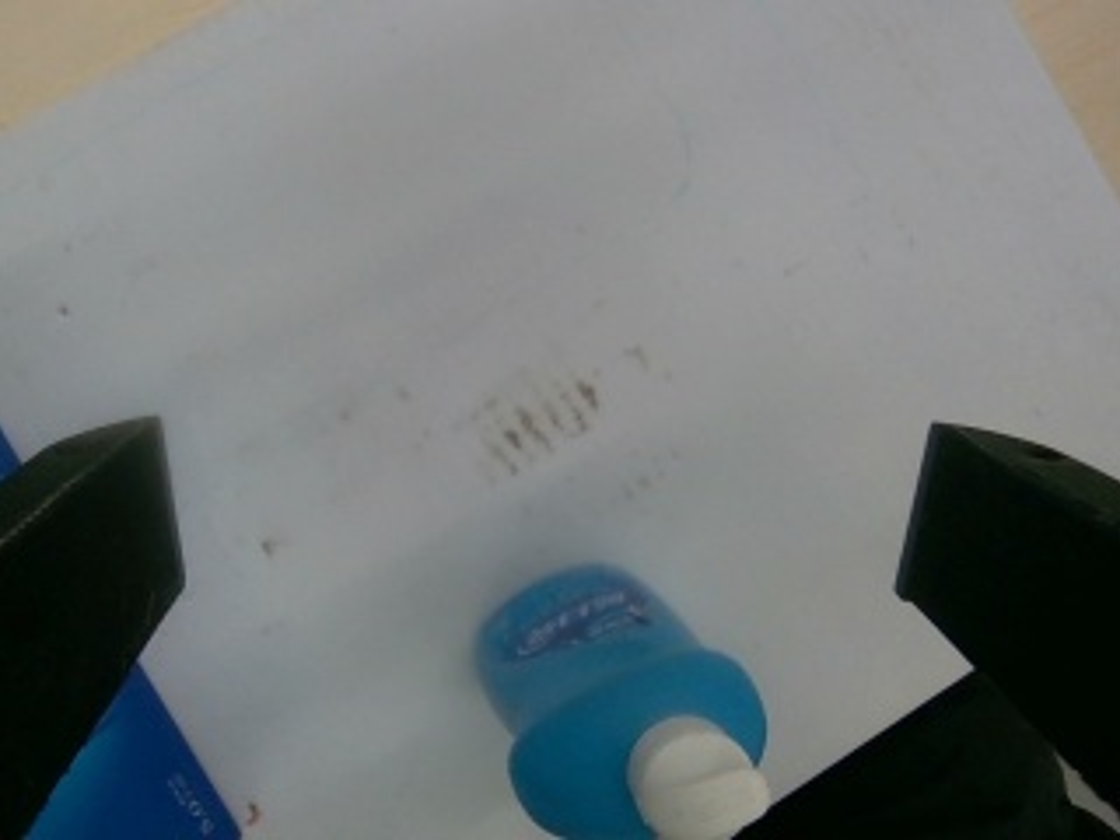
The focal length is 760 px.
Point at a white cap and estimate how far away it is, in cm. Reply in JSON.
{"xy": [701, 792], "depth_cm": 19.8}
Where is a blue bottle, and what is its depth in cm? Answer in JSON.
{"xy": [628, 708], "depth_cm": 22.4}
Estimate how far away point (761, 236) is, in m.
0.400
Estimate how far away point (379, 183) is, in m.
0.387
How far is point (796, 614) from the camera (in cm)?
40.1
